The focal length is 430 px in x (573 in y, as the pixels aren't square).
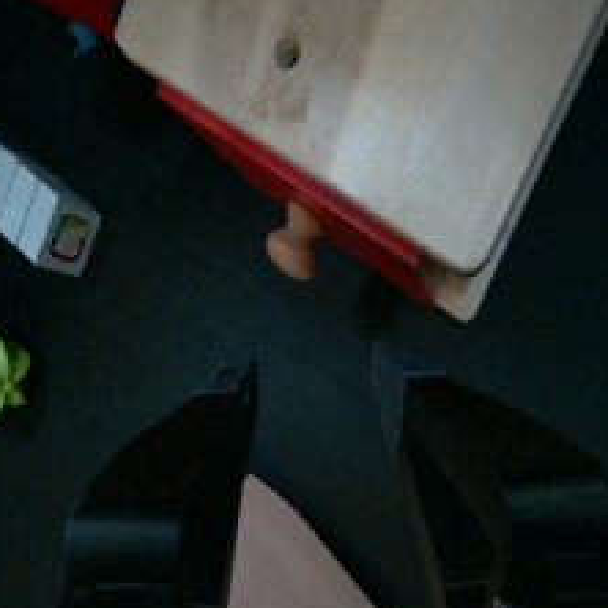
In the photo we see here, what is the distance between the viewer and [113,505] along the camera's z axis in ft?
0.23

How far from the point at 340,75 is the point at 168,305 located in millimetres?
190

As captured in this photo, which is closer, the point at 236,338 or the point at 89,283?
the point at 236,338

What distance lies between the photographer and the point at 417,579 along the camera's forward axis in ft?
0.70

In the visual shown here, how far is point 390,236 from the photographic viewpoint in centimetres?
13.5

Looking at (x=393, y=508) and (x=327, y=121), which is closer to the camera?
(x=327, y=121)

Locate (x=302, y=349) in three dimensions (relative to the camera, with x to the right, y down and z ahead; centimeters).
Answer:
(-0.1, 1.9, 24.7)

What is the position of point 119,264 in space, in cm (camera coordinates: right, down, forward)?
(-13.3, -2.1, 30.5)

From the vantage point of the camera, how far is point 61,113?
34.5cm

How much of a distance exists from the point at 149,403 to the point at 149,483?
0.726 feet

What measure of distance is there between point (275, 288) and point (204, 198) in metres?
0.07

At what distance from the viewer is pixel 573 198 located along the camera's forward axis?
20.6 cm

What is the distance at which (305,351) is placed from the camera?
0.25m

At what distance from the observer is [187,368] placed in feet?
0.90

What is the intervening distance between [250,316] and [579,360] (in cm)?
17.1

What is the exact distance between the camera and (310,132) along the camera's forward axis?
0.14 m

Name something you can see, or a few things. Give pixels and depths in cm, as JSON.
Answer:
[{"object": "small white block", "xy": [26, 198], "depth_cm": 28.6}]
